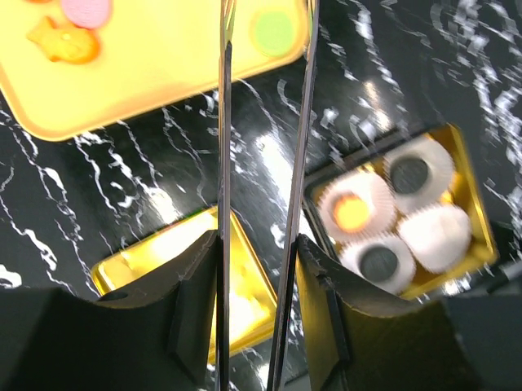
To separate the orange fish-shaped cookie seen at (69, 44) from the gripper, is it good advice to move the orange fish-shaped cookie toward the camera image's right? -> no
Pushing the orange tray seen at (158, 57) from its left side in the image, would it travel toward the middle or the edge of the photo? -> the middle
Would a gripper nudging the orange fish-shaped cookie straight to the image's vertical midline push it left or right? -> right
Starting from the centre of the picture, which direction leads away from the gold tin seen at (462, 195), right or left? -> left
